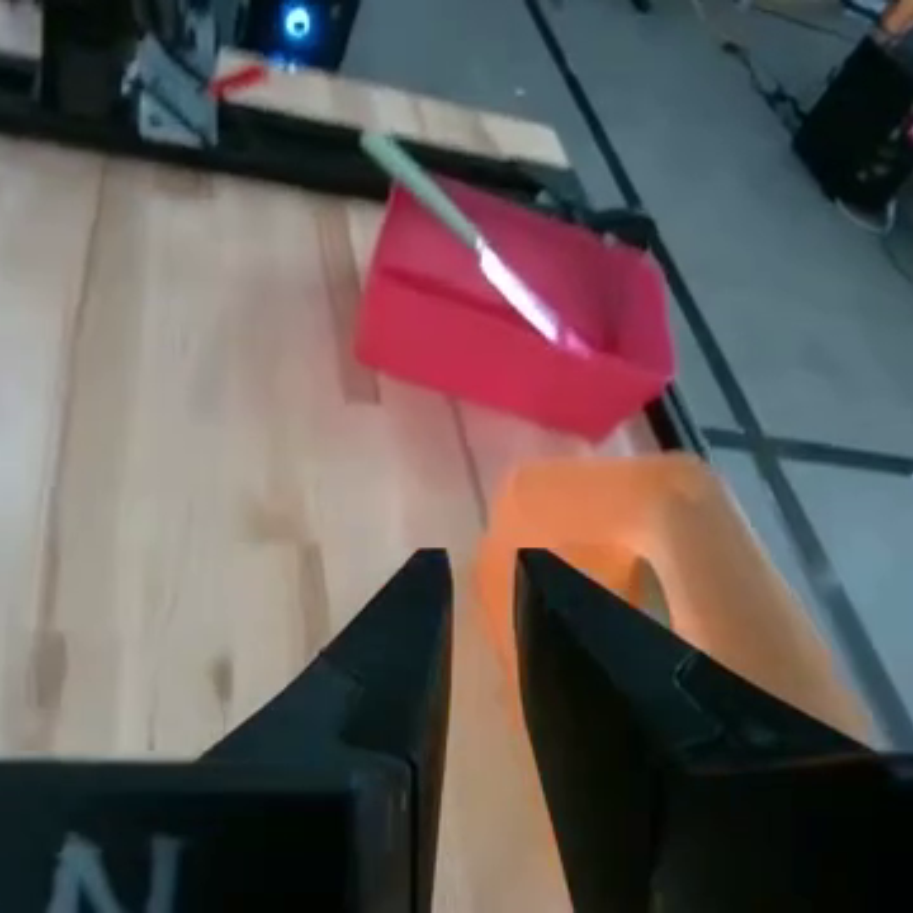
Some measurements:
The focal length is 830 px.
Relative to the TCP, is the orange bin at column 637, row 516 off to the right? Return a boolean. true
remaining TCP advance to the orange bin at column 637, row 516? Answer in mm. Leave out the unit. 314
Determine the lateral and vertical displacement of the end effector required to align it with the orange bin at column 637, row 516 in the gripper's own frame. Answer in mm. 106 to the right; 133 down
